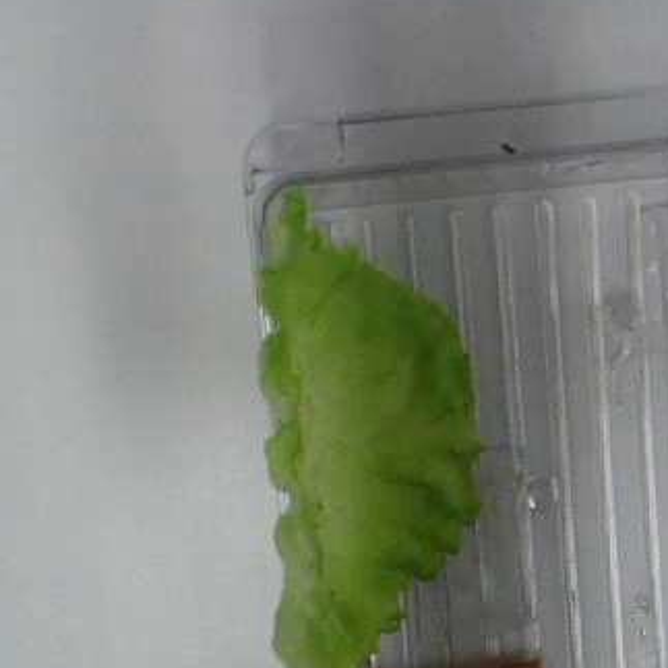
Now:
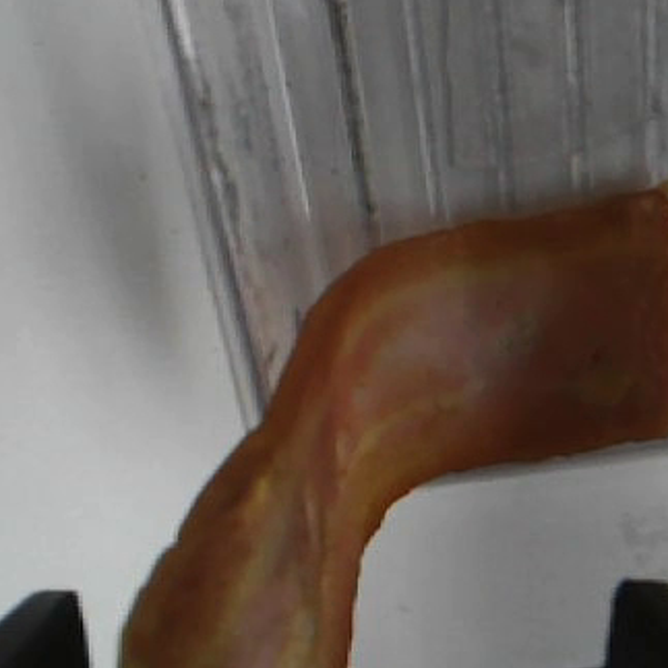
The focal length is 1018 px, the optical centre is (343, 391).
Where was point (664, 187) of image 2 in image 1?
[537, 660]
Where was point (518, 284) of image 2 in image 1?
out of view
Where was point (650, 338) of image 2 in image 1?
out of view
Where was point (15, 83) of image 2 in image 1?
[180, 585]
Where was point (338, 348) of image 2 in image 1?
out of view
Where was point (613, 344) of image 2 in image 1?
out of view
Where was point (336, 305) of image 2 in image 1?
out of view
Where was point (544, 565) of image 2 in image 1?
out of view
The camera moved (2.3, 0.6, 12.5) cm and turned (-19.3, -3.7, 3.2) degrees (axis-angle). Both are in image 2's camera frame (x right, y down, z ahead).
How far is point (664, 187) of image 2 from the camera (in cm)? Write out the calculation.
In image 1: (537, 660)
Lens distortion: small
Corrected for the turn = (537, 660) rotated by (19.3, 3.7, -3.2) degrees = (605, 299)
Shift in y = 299 - 187 = 112 px
Pixels from centre = 299 - 391 = -92 px
Depth = (focal length * move down - pixels from centre * move ahead) / shift = (1018 * 0.6 - (-92) * 12.5) / 112 = (610.8 - (-1150)) / 112 = 1760.8 / 112 = 15.7 cm
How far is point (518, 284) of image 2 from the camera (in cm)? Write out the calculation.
In image 1: out of view, so can't triangulate
Depth ≈ 15.9 cm
